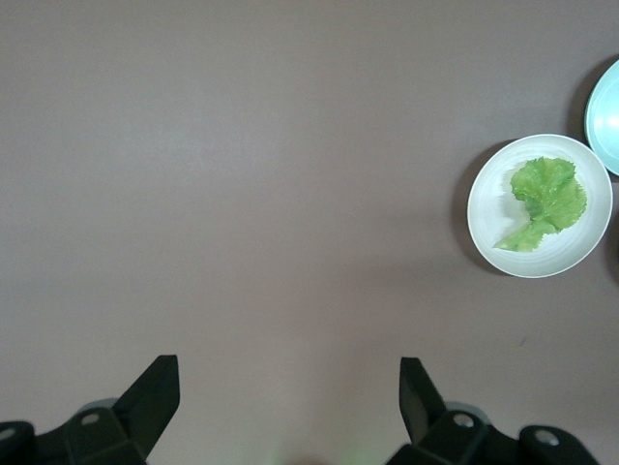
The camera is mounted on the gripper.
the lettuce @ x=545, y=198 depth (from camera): 0.592 meters
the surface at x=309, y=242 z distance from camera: 0.626 meters
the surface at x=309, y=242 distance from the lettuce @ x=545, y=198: 0.384 meters
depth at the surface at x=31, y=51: 0.582 meters
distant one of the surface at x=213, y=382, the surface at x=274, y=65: the surface at x=213, y=382
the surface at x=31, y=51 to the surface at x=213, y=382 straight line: 0.615 meters
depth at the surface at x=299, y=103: 0.590 meters
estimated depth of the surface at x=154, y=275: 0.640 meters
